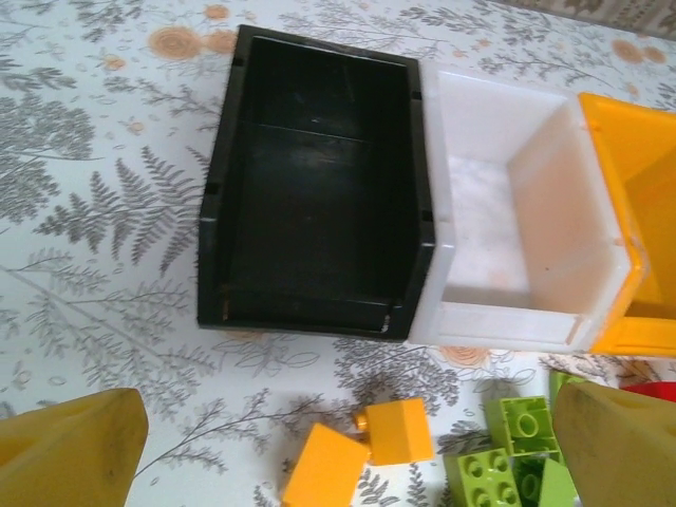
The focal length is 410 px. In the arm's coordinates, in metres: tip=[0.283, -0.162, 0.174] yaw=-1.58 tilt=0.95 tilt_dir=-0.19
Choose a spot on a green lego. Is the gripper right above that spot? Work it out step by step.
Green lego: pixel (480, 477)
Going straight down, the gripper lands at: (281, 441)
Gap right in the picture ≈ 0.107 m
Gap up in the picture ≈ -0.020 m
Picture right, in the arm's axes = (cos(yaw), sin(yaw)) = (cos(-1.58), sin(-1.58)) = (-0.009, -1.000)
Picture up, in the arm's axes = (-sin(yaw), cos(yaw)) = (1.000, -0.009)
Move = gap right × picture right + gap up × picture up = 0.107 × (-0.009, -1.000) + (-0.020) × (1.000, -0.009) = (-0.021, -0.107) m
New position = tip + move = (0.283, -0.162) + (-0.021, -0.107) = (0.262, -0.269) m
Length of the move = √((-0.021)² + (-0.107)²) = 0.109 m
Lined up (within 0.02 m)? 0.109 ≥ 0.02, so no
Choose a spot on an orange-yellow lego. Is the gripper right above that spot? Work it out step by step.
Orange-yellow lego: pixel (397, 428)
Going straight down, the gripper lands at: (281, 441)
Gap right in the picture ≈ 0.060 m
Gap up in the picture ≈ 0.006 m
Picture right, in the arm's axes = (cos(yaw), sin(yaw)) = (cos(-1.58), sin(-1.58)) = (-0.009, -1.000)
Picture up, in the arm's axes = (-sin(yaw), cos(yaw)) = (1.000, -0.009)
Move = gap right × picture right + gap up × picture up = 0.060 × (-0.009, -1.000) + 0.006 × (1.000, -0.009) = (0.005, -0.060) m
New position = tip + move = (0.283, -0.162) + (0.005, -0.060) = (0.288, -0.222) m
Length of the move = √(0.005² + (-0.060)²) = 0.060 m
Lined up (within 0.02 m)? 0.060 ≥ 0.02, so no
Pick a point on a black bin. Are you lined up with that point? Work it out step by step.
Black bin: pixel (318, 224)
Going straight down, the gripper lands at: (281, 441)
Gap right in the picture ≈ 0.018 m
Gap up in the picture ≈ 0.141 m
Picture right, in the arm's axes = (cos(yaw), sin(yaw)) = (cos(-1.58), sin(-1.58)) = (-0.009, -1.000)
Picture up, in the arm's axes = (-sin(yaw), cos(yaw)) = (1.000, -0.009)
Move = gap right × picture right + gap up × picture up = 0.018 × (-0.009, -1.000) + 0.141 × (1.000, -0.009) = (0.141, -0.019) m
New position = tip + move = (0.283, -0.162) + (0.141, -0.019) = (0.424, -0.181) m
Length of the move = √(0.141² + (-0.019)²) = 0.142 m
Lined up (within 0.02 m)? 0.142 ≥ 0.02, so no
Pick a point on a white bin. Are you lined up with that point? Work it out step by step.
White bin: pixel (529, 271)
Going straight down, the gripper lands at: (281, 441)
Gap right in the picture ≈ 0.181 m
Gap up in the picture ≈ 0.118 m
Picture right, in the arm's axes = (cos(yaw), sin(yaw)) = (cos(-1.58), sin(-1.58)) = (-0.009, -1.000)
Picture up, in the arm's axes = (-sin(yaw), cos(yaw)) = (1.000, -0.009)
Move = gap right × picture right + gap up × picture up = 0.181 × (-0.009, -1.000) + 0.118 × (1.000, -0.009) = (0.116, -0.182) m
New position = tip + move = (0.283, -0.162) + (0.116, -0.182) = (0.399, -0.344) m
Length of the move = √(0.116² + (-0.182)²) = 0.216 m
Lined up (within 0.02 m)? 0.216 ≥ 0.02, so no
